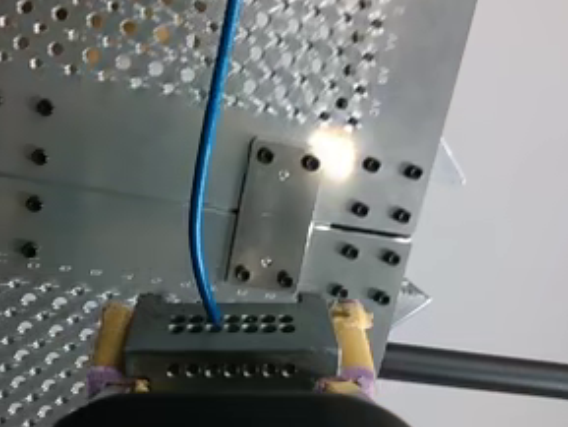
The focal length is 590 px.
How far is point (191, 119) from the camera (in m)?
0.37
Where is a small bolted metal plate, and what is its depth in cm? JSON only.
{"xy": [274, 221], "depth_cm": 39.0}
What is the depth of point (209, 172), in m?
0.38
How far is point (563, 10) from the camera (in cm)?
39.4
